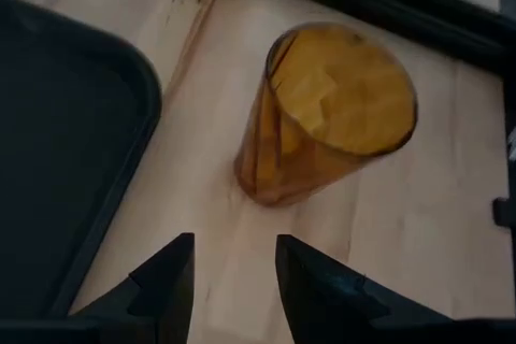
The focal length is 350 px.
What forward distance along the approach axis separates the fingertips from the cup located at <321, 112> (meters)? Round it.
0.15m
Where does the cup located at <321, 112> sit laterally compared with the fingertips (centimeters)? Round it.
Right by 7cm
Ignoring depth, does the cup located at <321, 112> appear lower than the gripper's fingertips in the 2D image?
No
